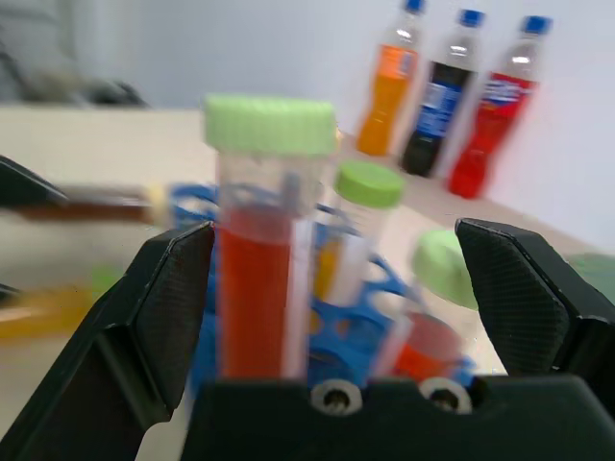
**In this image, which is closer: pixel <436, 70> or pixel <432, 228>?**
pixel <432, 228>

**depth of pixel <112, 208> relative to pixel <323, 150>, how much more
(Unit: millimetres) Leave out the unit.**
196

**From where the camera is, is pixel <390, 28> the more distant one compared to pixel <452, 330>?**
yes

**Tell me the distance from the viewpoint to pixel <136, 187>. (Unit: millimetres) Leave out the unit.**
369

